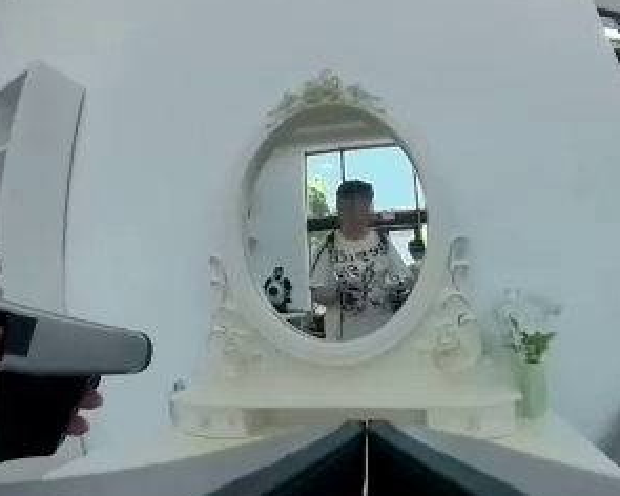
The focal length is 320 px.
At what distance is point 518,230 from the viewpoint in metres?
0.654

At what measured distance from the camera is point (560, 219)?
2.071 ft

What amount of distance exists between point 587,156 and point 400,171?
20.24 inches

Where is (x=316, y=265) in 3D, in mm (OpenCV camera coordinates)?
(15, 44, 788)

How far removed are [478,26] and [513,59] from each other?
149 mm

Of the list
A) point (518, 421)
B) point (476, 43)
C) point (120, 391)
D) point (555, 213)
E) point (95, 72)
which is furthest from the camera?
point (95, 72)

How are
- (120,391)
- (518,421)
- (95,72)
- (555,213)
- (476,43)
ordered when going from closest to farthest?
(518,421) < (555,213) < (476,43) < (120,391) < (95,72)

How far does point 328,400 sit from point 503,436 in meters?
0.358

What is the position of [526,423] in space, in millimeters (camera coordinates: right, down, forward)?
(444, 372, 516)

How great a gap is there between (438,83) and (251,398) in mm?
903

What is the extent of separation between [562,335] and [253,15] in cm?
129.4

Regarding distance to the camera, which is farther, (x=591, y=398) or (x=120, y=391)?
(x=120, y=391)

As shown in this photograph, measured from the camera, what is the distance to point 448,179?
706mm

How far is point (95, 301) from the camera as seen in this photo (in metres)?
0.970

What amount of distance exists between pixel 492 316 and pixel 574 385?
29.3 centimetres

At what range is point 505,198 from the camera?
66.9 centimetres

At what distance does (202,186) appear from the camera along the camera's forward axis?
88.1 cm

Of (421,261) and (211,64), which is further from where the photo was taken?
(211,64)

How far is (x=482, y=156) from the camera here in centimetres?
69.3

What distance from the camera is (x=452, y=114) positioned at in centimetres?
72.2

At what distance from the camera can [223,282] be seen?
795 mm

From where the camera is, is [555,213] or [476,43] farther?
[476,43]

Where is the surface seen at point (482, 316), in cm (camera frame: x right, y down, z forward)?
(39.1, 15.7, 64.8)
